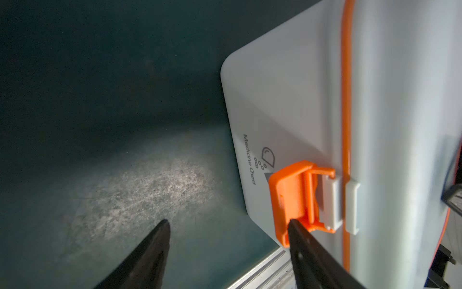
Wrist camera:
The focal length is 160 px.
Are the gripper and the flipped-out orange clasp near x=292, y=197 aligned to within 2 centimeters?
A: Yes
B: No
B
